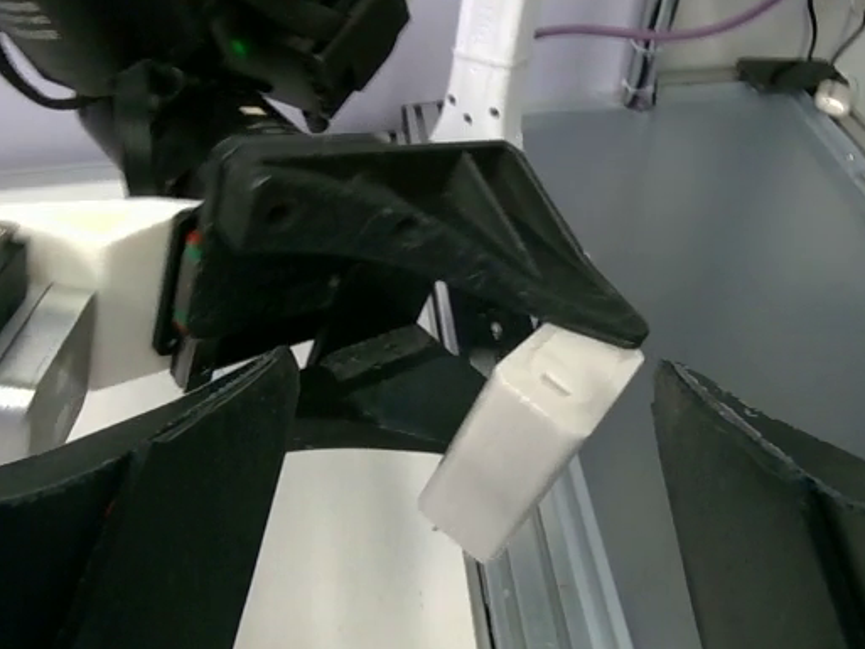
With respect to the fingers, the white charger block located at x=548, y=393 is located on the right.
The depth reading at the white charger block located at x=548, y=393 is 16 cm.
